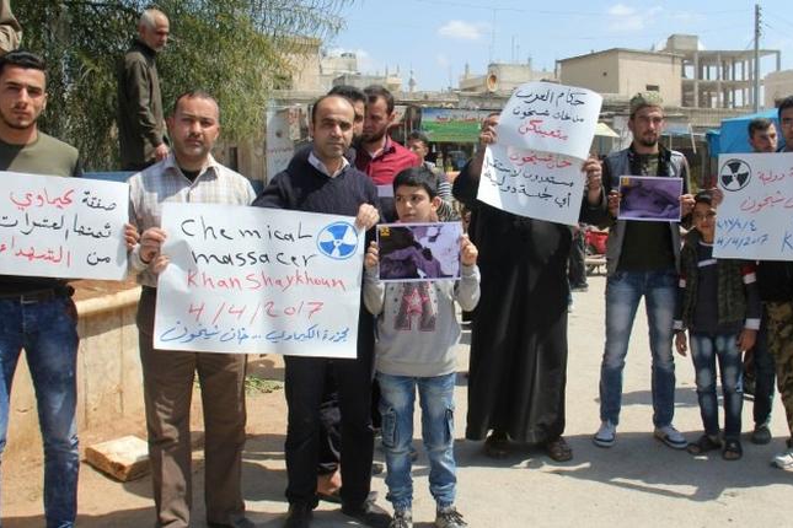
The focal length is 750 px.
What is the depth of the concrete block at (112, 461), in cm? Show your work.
Opposite edges: (84, 458), (149, 458)
Actual size ≈ 37.3 cm
Apparent size = 149 - 84 = 65 px
Depth = focal length · actual size / apparent size = 750 · 37.3 / 65 = 430.4 cm
